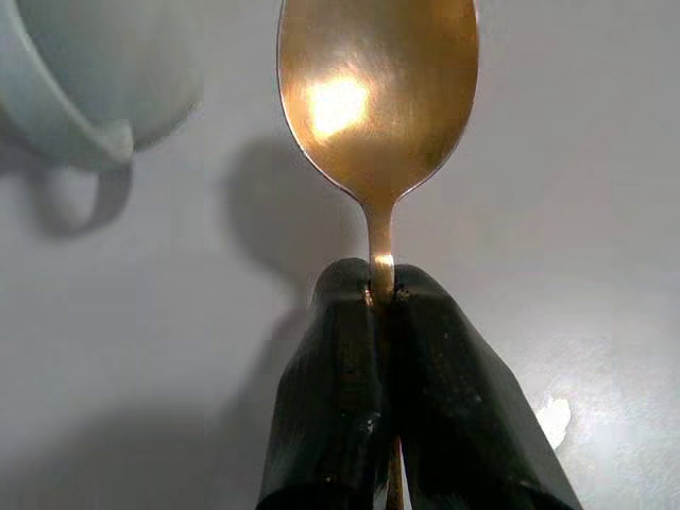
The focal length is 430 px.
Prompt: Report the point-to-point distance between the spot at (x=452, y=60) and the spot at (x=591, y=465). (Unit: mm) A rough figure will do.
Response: 104 millimetres

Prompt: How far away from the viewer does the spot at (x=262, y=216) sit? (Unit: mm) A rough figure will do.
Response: 135 millimetres

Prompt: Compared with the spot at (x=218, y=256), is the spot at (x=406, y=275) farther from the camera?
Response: No

